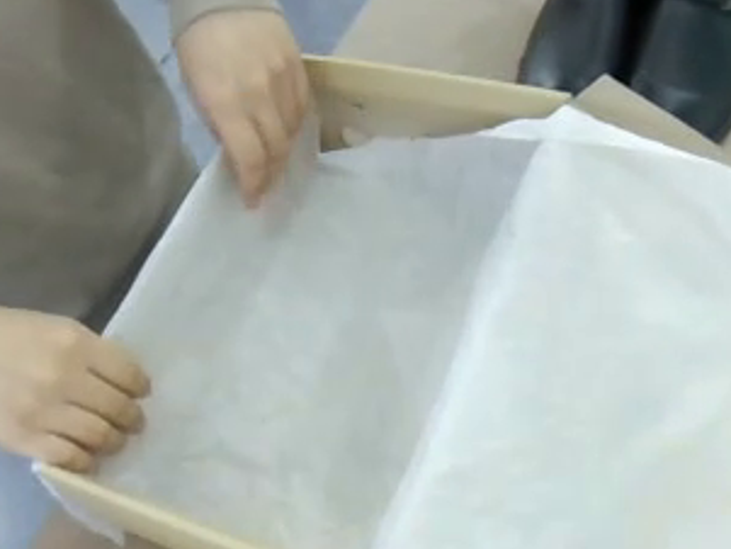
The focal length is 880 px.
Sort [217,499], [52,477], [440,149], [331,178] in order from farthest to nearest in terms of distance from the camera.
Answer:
1. [331,178]
2. [440,149]
3. [217,499]
4. [52,477]

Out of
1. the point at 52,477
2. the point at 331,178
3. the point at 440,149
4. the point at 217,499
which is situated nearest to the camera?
the point at 52,477

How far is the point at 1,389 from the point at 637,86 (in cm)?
49.2

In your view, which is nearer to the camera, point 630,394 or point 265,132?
point 630,394

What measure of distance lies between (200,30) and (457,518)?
1.138 feet

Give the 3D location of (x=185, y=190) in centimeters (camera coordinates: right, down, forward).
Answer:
(-16.7, -8.1, 81.6)

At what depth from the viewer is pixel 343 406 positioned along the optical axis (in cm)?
58.2

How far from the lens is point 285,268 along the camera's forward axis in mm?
655

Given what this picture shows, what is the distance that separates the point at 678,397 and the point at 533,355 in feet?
0.333

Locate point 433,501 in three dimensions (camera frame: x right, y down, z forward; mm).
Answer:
(33, 108, 413)

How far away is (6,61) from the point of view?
1.876 ft

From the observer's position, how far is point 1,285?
0.664 metres

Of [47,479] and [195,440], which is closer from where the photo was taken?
[47,479]

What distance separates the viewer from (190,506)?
0.561m

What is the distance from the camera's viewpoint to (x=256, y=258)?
638 millimetres

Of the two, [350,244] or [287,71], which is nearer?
[287,71]

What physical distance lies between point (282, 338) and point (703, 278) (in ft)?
0.950

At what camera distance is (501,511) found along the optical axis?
42.5 cm

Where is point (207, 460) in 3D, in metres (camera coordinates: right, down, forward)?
(-0.107, 0.124, 0.580)

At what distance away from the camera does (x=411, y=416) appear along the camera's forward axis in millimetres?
567

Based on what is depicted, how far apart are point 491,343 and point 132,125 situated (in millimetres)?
398

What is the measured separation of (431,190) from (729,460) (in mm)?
288

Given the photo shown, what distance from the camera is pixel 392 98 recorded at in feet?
1.986
